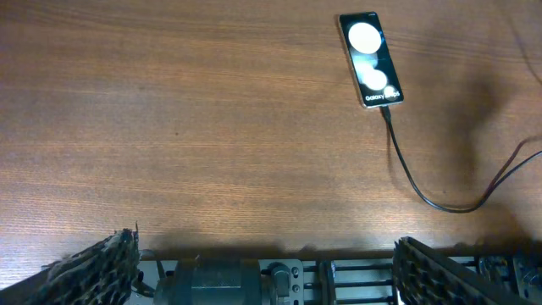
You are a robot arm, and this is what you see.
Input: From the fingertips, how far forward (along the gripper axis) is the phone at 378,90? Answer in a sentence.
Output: Depth-wise, along the approach, the phone at 378,90 lies in front of the fingers by 36.2 cm.
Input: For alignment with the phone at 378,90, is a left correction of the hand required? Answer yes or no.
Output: No.
